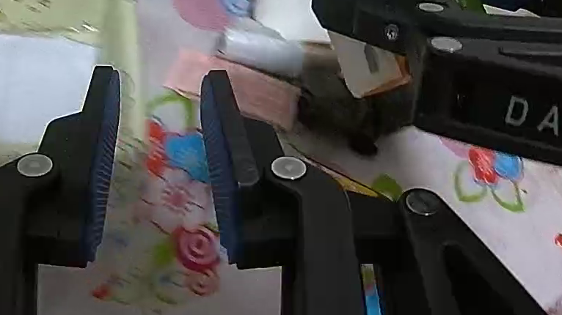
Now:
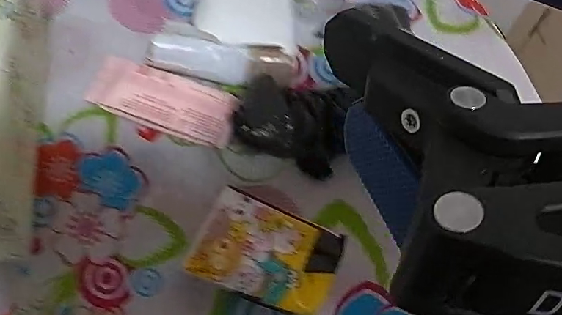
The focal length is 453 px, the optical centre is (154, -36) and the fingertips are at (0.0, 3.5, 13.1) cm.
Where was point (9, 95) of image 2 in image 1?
[141, 69]
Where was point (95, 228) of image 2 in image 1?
[185, 200]
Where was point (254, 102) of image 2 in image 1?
[317, 89]
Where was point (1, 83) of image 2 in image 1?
[137, 63]
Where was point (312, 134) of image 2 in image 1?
[364, 116]
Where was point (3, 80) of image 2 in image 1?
[137, 60]
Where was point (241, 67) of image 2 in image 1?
[300, 60]
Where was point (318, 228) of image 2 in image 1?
[377, 193]
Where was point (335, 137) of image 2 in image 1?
[382, 119]
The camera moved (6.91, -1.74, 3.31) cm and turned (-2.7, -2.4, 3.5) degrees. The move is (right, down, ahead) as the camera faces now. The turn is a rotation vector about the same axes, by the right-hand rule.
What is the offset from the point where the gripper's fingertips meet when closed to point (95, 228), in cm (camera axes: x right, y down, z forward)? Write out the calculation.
Match in image 1: (185, 200)
Lens distortion: too large to triangulate
Estimated depth ≈ 21.6 cm
Right of the camera ≈ -3.3 cm
Down from the camera ≈ 14.5 cm
From the fingertips = (right, down, depth) - fingertips = (-3.3, 14.5, 21.6) - (0.0, 3.5, 13.1) = (-3.3, 11.0, 8.5) cm
Between the fingers? no
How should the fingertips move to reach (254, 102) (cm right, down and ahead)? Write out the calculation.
Match in image 1: (317, 89)
Lens distortion: too large to triangulate
Estimated depth ≈ 24.7 cm
Right of the camera ≈ 5.7 cm
Down from the camera ≈ 7.9 cm
From the fingertips = (right, down, depth) - fingertips = (5.7, 7.9, 24.7) - (0.0, 3.5, 13.1) = (5.7, 4.4, 11.6) cm
Between the fingers? no
